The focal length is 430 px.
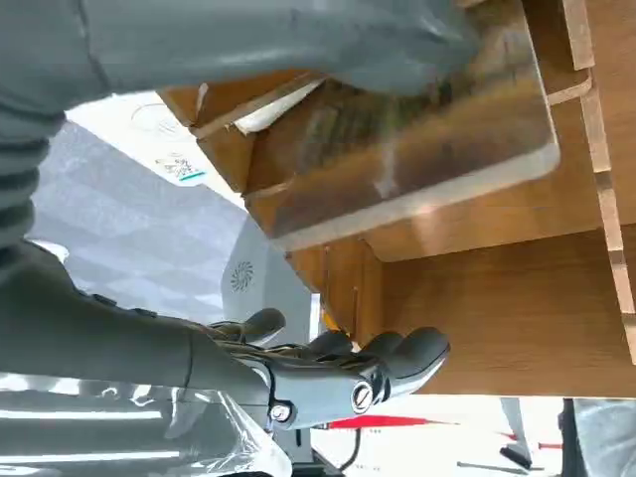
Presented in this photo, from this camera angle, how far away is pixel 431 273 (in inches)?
8.38

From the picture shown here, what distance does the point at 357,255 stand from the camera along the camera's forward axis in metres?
0.206

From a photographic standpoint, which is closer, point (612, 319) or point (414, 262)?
point (612, 319)

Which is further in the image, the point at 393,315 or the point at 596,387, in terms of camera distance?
the point at 393,315

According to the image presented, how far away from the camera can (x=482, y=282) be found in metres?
0.197

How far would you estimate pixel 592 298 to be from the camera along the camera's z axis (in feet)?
0.549

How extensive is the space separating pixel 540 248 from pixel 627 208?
36mm

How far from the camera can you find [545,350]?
16.9 centimetres

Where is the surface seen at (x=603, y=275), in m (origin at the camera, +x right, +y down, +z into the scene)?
(0.113, 0.015, 0.169)

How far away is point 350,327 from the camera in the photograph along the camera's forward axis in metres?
0.189

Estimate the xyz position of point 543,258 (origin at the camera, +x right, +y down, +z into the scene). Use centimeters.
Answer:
(9.8, 0.9, 18.6)

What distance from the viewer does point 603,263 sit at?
0.171m

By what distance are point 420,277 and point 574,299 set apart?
0.068 m

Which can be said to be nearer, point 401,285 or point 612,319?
point 612,319

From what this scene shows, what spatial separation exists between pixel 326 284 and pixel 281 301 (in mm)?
1033

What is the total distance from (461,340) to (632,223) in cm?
8.3

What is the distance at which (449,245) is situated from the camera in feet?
0.681

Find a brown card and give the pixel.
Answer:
(414,148)
